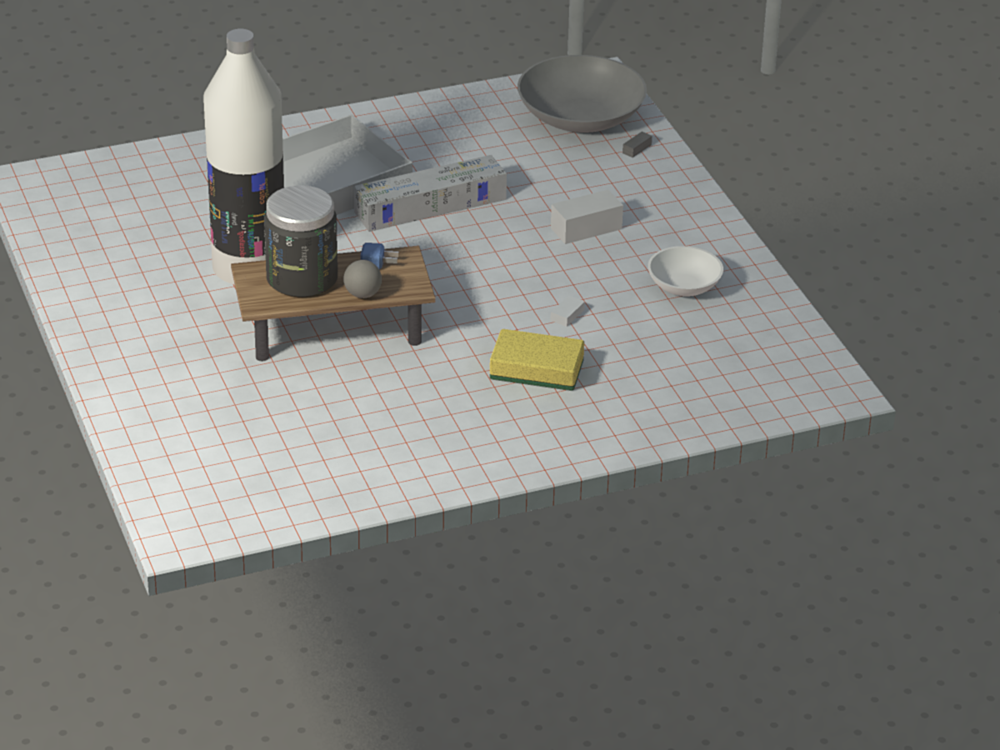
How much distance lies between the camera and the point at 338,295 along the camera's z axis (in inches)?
127.01

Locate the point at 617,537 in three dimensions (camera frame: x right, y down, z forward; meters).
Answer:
(0.183, 0.253, 4.450)

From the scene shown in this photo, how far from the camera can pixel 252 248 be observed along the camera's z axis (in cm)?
332.4

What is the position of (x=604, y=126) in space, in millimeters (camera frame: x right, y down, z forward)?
(131, -312, 3599)

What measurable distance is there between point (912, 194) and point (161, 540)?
2570 mm

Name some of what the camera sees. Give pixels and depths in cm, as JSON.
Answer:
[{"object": "block", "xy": [637, 144], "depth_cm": 359.2}, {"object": "jar", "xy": [301, 242], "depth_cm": 316.9}]

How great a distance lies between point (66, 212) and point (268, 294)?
37.8 centimetres

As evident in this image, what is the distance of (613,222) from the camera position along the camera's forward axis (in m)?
3.45

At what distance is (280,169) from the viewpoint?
3292mm

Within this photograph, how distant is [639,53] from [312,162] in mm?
2162

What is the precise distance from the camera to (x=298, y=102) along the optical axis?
5467 millimetres

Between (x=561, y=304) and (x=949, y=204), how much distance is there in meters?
2.06

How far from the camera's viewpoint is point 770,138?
17.691 ft

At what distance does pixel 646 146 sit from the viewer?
11.837 feet

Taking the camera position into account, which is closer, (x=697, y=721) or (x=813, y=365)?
(x=813, y=365)

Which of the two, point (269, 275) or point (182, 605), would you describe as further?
point (182, 605)

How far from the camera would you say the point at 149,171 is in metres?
3.55

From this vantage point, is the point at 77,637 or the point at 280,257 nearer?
the point at 280,257
